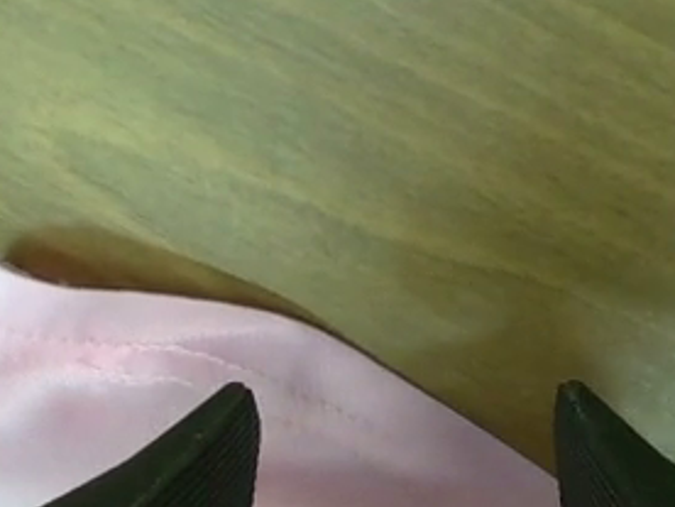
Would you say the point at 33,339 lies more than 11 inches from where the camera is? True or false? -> False.
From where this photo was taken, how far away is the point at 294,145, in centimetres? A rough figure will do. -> ~18 centimetres.
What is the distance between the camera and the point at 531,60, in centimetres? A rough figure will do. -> ~16 centimetres.
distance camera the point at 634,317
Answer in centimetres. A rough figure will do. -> ~17 centimetres.
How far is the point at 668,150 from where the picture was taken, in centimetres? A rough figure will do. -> ~16 centimetres.
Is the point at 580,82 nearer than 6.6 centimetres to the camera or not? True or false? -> False.
